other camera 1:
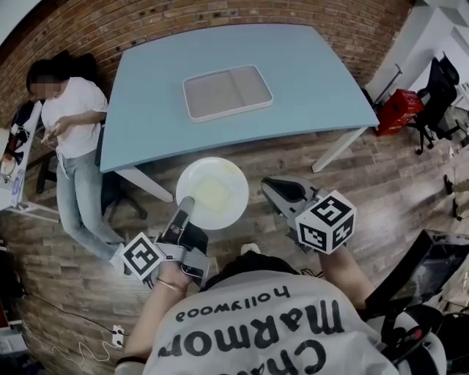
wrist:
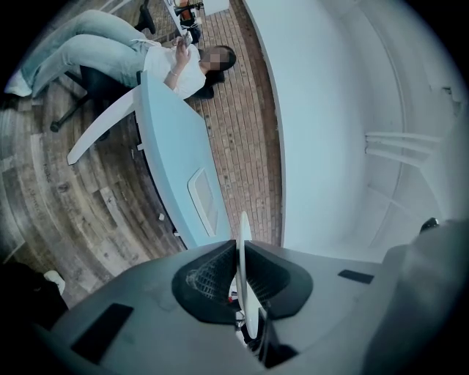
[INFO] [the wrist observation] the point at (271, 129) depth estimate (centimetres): 100
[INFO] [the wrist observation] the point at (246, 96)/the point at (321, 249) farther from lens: point at (321, 249)
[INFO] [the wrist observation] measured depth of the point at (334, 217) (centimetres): 129
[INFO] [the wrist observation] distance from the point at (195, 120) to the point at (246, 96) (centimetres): 59
